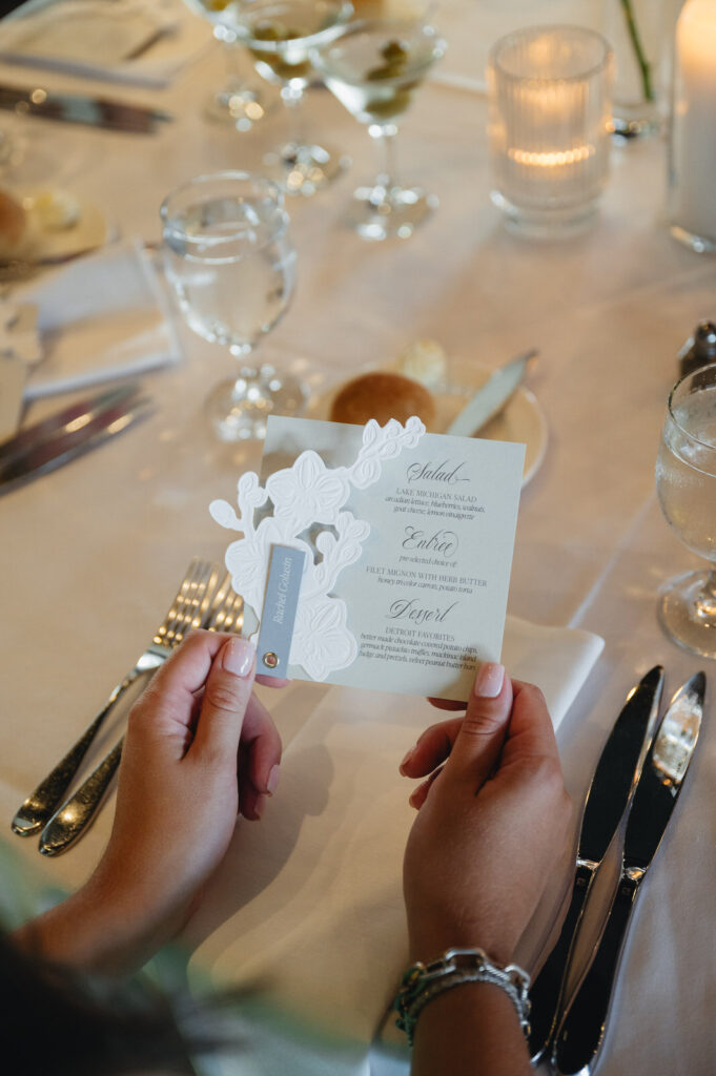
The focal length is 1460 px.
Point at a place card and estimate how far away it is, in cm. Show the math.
Position in the image: (383, 550)
Edges: (262, 463), (500, 638)
Span in the image = √((500 - 262)² + (638 - 463)²) = 295 px
Real span ≈ 12.7 cm
Depth = focal length · real span / span in the image = 1460 · 12.7 / 295 = 62.9 cm
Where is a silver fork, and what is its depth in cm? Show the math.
Position in the image: (106, 768)
Edges: (44, 854), (233, 594)
Span in the image = √((233 - 44)² + (854 - 594)²) = 321 px
Real span ≈ 15.1 cm
Depth = focal length · real span / span in the image = 1460 · 15.1 / 321 = 68.7 cm
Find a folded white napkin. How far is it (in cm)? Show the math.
Position in the image: (345, 850)
Edges: (241, 1060), (509, 618)
Span in the image = √((509 - 241)² + (1060 - 618)²) = 517 px
Real span ≈ 22.9 cm
Depth = focal length · real span / span in the image = 1460 · 22.9 / 517 = 64.7 cm
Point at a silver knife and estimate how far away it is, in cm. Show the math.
Position in the image: (596, 843)
Edges: (532, 1059), (658, 665)
Span in the image = √((658 - 532)² + (1059 - 665)²) = 414 px
Real span ≈ 18.3 cm
Depth = focal length · real span / span in the image = 1460 · 18.3 / 414 = 64.5 cm
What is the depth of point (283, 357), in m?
0.936
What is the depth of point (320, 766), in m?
0.687
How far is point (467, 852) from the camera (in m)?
0.593
